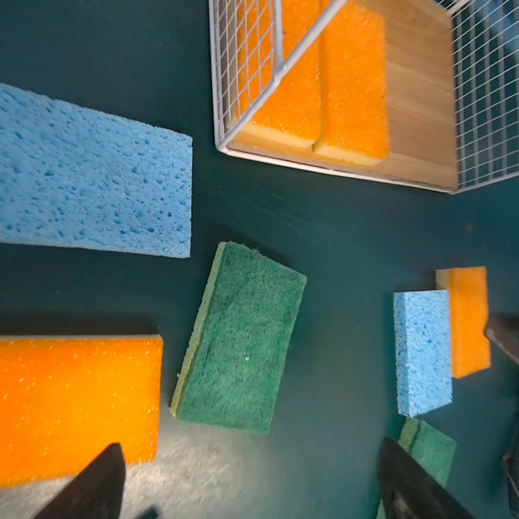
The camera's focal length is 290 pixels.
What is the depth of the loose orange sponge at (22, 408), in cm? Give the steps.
Real size ≈ 7.3 cm
Edge pixels: (22, 336), (23, 484)
Size in pixels = √((23 − 22)² + (484 − 336)²) = 148 px
Depth = focal length × real size / size in pixels = 290 × 7.3 / 148 = 14.3 cm
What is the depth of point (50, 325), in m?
0.167
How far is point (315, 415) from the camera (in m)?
0.252
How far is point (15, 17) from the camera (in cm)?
15.9
